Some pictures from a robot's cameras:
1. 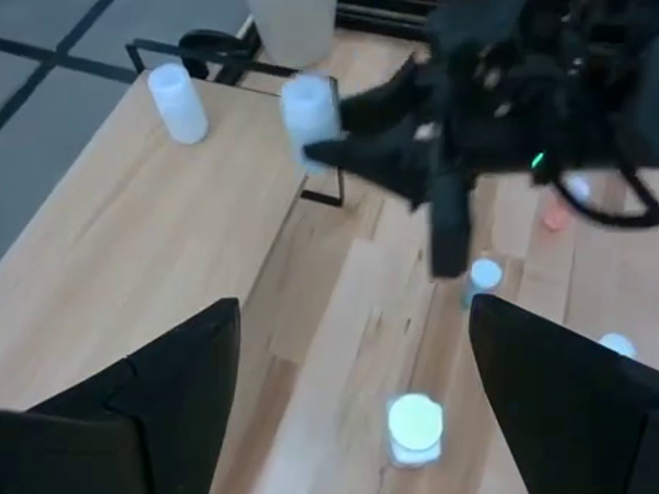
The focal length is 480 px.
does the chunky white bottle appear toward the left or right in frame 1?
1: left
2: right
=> 1
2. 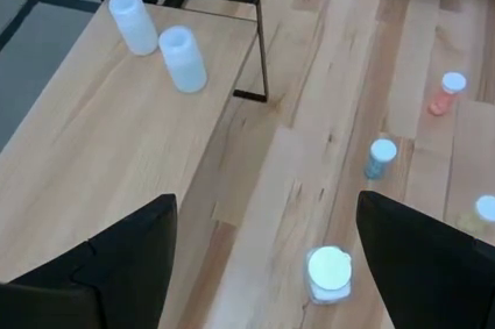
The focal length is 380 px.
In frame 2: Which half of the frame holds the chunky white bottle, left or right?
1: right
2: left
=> 2
